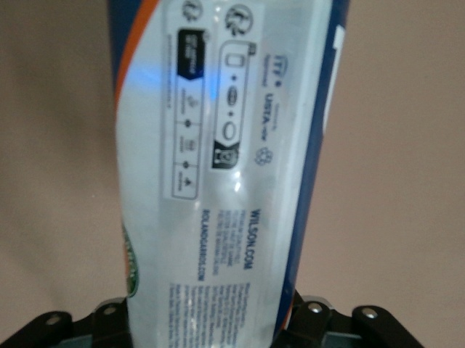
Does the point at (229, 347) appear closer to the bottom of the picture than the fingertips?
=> yes
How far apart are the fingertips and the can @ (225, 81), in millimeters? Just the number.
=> 130
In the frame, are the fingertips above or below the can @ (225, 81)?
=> below
